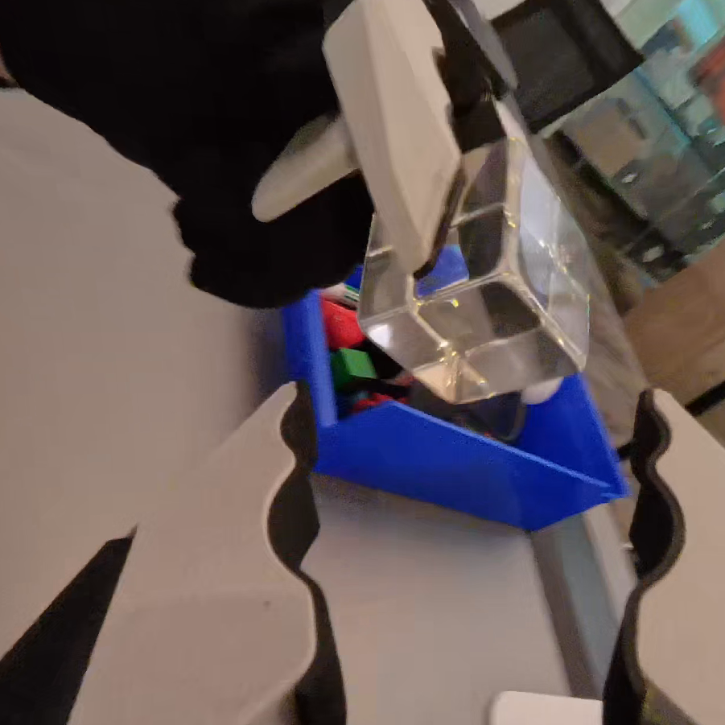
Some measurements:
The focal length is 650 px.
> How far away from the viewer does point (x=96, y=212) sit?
50.1 centimeters
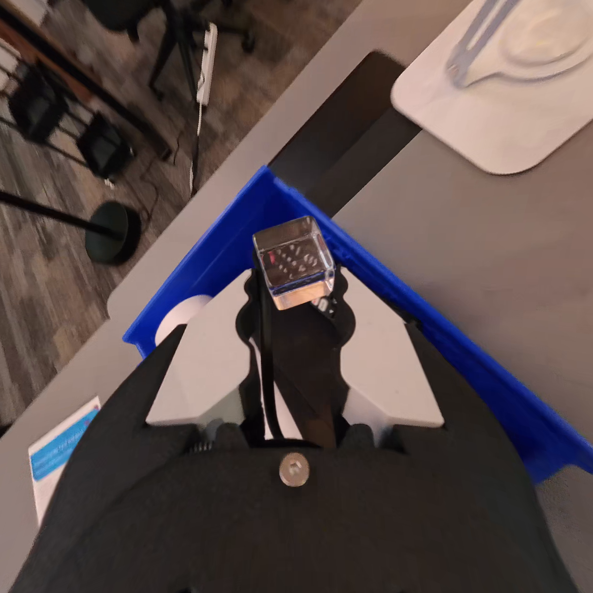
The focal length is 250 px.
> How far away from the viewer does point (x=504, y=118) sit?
23.2 centimeters
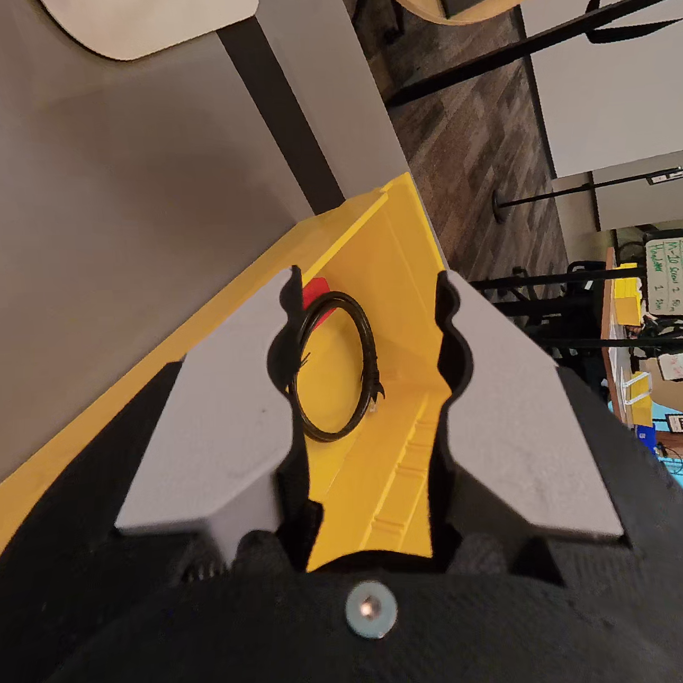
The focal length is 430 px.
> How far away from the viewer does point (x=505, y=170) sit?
310.7 centimeters
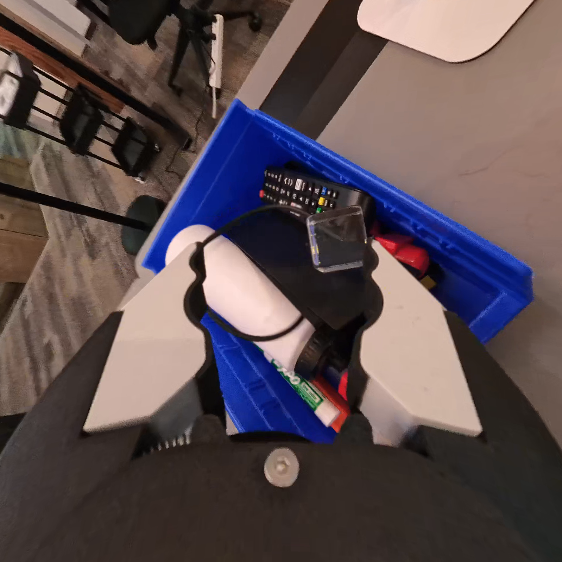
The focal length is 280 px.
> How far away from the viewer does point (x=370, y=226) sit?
22.5 centimeters
